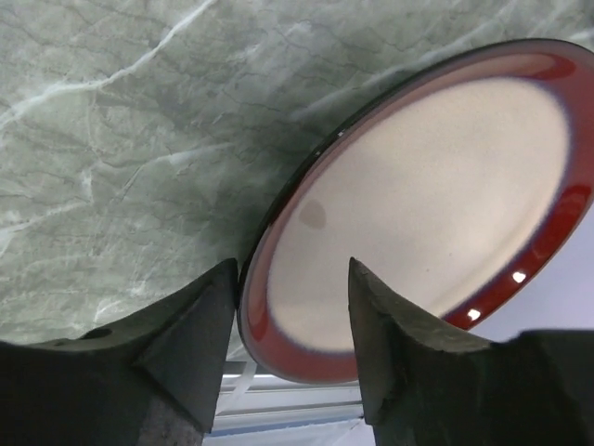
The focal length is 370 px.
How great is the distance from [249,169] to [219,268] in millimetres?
37

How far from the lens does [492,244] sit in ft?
0.704

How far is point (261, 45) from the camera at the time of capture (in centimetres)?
10.9

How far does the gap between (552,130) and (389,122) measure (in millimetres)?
89

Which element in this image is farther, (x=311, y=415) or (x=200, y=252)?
(x=311, y=415)

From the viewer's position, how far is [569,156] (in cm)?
18.0

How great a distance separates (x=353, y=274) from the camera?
0.125 m

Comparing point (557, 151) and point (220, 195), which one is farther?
point (557, 151)

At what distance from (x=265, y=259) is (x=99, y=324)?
0.078 metres

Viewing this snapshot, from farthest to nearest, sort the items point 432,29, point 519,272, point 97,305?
point 519,272 → point 97,305 → point 432,29

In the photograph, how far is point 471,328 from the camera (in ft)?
0.819

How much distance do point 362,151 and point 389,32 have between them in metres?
0.041

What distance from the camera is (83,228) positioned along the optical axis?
12.4 cm

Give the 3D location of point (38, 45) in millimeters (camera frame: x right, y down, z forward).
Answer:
(-66, -43, 89)

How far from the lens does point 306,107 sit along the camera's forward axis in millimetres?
127

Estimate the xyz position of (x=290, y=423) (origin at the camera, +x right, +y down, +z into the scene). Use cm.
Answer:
(-1.1, 16.3, 29.3)

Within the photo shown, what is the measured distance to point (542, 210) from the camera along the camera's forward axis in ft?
0.669

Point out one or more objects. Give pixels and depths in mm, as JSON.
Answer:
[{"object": "marbled table", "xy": [111, 111], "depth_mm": 105}, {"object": "red-rimmed plate", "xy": [427, 177], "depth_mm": 160}]
